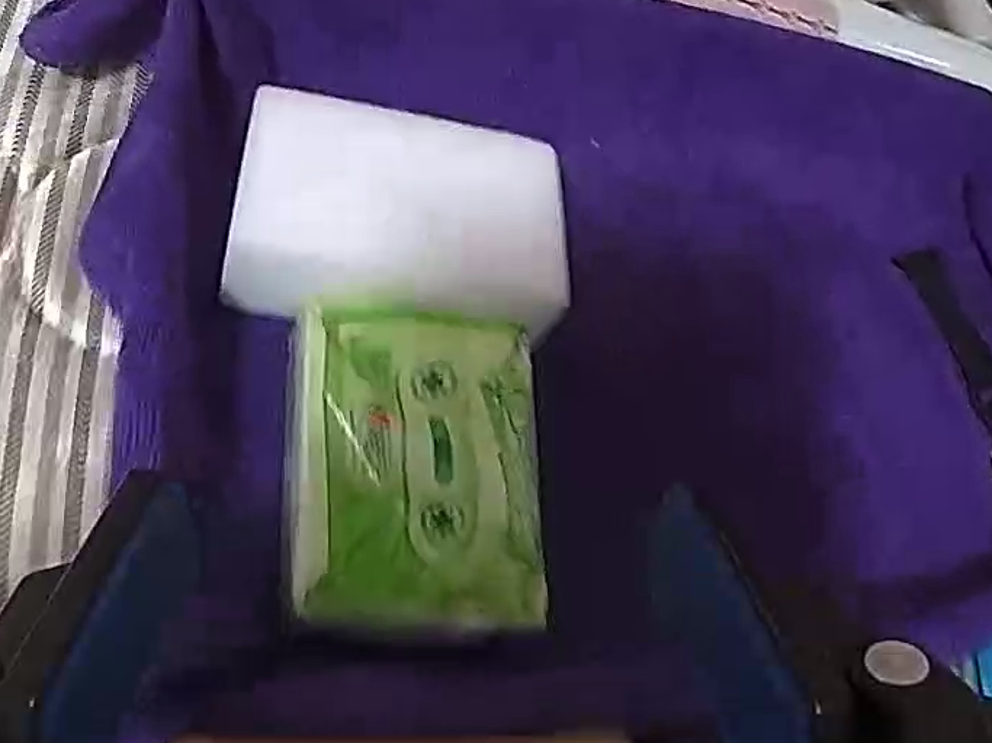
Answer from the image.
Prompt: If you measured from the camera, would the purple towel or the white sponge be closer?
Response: The white sponge

